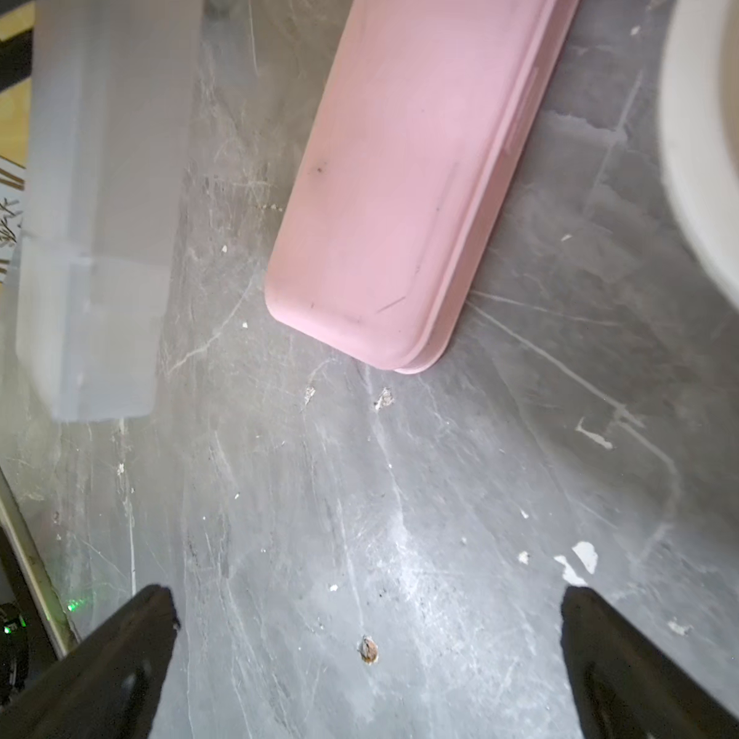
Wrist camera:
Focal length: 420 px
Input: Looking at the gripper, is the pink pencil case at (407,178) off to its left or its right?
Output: Right.
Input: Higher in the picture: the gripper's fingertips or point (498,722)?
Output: The gripper's fingertips.
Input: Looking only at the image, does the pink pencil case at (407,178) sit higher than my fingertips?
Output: Yes.
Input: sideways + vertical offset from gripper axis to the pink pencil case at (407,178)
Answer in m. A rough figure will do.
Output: Right 0.02 m and up 0.08 m.
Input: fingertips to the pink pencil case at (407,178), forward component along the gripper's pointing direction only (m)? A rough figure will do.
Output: Approx. 0.12 m.
